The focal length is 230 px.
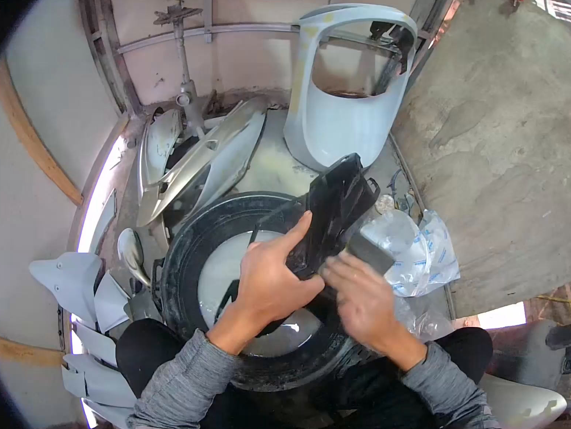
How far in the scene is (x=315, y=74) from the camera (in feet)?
3.149

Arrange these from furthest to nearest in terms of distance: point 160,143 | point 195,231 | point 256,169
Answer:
point 256,169
point 160,143
point 195,231

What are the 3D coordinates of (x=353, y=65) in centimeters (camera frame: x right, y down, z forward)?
(31.1, -73.0, 89.1)

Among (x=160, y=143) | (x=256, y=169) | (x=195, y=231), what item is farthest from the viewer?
(x=256, y=169)

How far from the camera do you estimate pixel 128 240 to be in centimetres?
61.8

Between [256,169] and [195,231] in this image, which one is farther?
[256,169]

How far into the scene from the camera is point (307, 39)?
512mm

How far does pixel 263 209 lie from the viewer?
60.2 centimetres

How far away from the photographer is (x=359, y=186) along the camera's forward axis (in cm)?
34.9

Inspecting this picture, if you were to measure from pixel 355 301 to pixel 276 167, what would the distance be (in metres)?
0.674

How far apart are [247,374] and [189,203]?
58.1 cm

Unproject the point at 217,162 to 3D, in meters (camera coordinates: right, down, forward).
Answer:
(-0.211, -0.159, 0.669)

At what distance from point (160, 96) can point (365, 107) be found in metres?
0.957

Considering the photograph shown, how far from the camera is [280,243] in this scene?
268 millimetres

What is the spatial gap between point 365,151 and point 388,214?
0.277 metres

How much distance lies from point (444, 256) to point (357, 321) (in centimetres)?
47.6

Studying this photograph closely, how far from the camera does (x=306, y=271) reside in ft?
0.870

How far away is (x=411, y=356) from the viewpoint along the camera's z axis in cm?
24.4

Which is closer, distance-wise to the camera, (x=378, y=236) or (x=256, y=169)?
(x=378, y=236)

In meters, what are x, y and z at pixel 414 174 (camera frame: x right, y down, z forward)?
(0.562, -0.179, 0.869)

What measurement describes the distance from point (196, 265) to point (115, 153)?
2.817 feet

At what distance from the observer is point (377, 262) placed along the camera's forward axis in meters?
0.285
